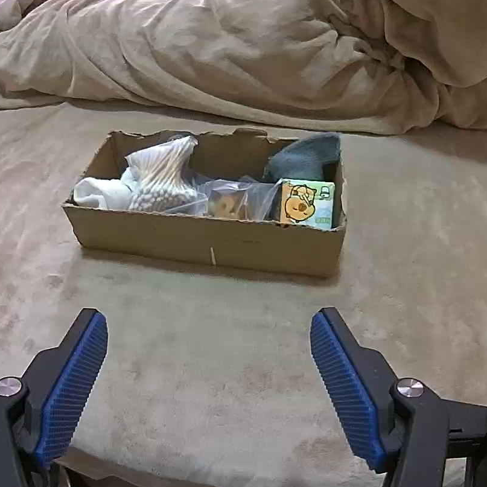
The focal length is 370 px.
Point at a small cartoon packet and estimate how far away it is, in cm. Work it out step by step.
Pixel: (308, 204)
Edge pixels: (280, 201), (334, 206)
Size in pixels = √((334 - 280)² + (206 - 201)²) = 54 px
Actual size ≈ 4.8 cm
Distance = focal length · actual size / size in pixels = 370 · 4.8 / 54 = 32.9 cm
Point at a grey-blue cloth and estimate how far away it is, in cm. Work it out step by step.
Pixel: (305, 158)
Edge pixels: (268, 159), (340, 156)
Size in pixels = √((340 - 268)² + (159 - 156)²) = 72 px
Actual size ≈ 7.3 cm
Distance = focal length · actual size / size in pixels = 370 · 7.3 / 72 = 37.5 cm
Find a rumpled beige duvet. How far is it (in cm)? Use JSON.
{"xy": [274, 31], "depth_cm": 45.1}
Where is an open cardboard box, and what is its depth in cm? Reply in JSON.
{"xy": [207, 248], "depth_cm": 33.0}
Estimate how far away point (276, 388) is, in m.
0.268
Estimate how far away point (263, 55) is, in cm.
47.0
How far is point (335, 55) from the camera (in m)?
0.457
